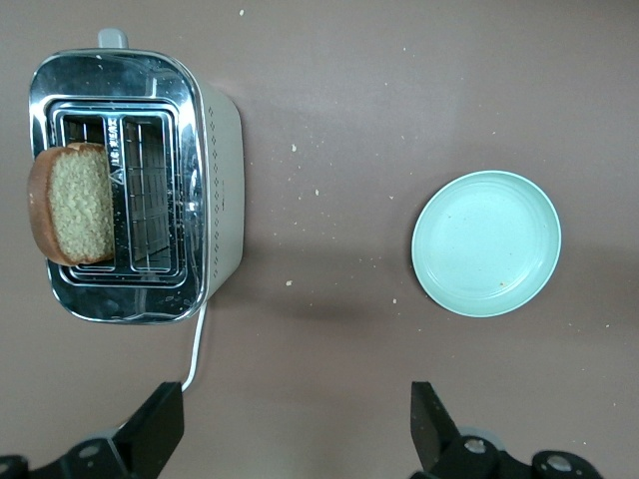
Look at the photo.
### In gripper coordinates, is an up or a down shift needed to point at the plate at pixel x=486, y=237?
up

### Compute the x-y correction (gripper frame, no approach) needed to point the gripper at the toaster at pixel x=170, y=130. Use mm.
left: 121 millimetres, up: 145 millimetres

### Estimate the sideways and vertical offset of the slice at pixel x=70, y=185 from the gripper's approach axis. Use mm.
left: 198 millimetres, up: 97 millimetres

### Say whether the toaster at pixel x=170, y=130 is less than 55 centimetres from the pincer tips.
yes

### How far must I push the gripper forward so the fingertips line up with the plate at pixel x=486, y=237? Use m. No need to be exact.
0.36 metres

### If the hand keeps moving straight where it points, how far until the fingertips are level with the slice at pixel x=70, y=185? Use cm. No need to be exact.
16 centimetres

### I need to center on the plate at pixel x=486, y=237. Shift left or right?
right

